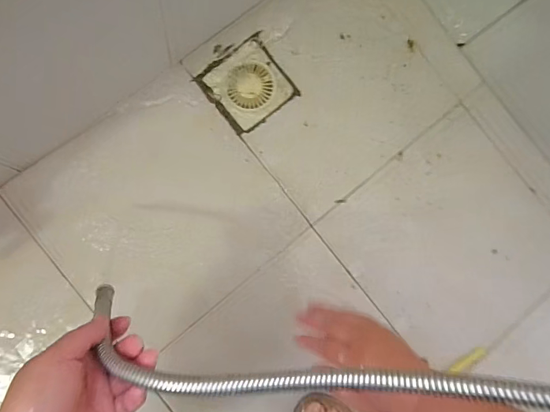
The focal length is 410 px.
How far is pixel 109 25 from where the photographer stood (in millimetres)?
516

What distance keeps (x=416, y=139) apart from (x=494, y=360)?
338 millimetres

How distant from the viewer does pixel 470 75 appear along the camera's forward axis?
64.9 centimetres

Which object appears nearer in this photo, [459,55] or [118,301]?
[118,301]

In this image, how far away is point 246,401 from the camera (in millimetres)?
570

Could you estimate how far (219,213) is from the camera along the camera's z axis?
1.875ft

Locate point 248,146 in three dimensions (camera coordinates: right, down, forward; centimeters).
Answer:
(-3.8, -8.6, 58.3)

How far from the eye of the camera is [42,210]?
1.713 feet

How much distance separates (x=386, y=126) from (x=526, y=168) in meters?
0.23

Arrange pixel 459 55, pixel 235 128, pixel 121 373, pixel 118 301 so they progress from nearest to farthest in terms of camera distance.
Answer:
pixel 121 373 → pixel 118 301 → pixel 235 128 → pixel 459 55

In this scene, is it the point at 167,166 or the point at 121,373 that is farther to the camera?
the point at 167,166

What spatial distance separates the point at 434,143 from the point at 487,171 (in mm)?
90

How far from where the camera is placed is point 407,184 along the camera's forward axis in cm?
61.6

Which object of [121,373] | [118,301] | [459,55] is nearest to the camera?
[121,373]

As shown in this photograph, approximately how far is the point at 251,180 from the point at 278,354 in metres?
0.24

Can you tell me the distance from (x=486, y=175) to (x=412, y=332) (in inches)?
10.22

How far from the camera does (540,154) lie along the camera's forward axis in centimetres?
64.2

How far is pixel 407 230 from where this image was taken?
615mm

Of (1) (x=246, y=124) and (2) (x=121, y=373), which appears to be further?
(1) (x=246, y=124)

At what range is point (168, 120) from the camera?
0.56m

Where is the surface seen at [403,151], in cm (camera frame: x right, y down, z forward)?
(19.0, -8.1, 61.6)

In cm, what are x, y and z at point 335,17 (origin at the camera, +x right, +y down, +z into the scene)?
(8.9, -28.1, 61.2)

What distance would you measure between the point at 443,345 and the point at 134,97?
1.832ft
